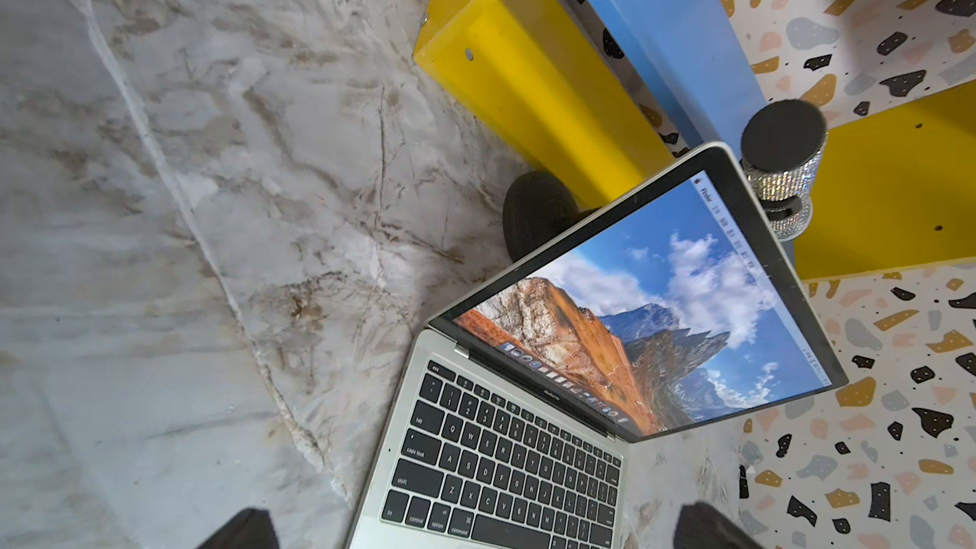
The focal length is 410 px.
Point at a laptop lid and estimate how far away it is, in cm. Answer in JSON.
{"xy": [651, 322], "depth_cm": 28.7}
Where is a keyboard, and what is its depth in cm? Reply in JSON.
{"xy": [495, 479], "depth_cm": 32.8}
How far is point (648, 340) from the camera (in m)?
0.304
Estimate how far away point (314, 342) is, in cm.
25.2
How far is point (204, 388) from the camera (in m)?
0.212
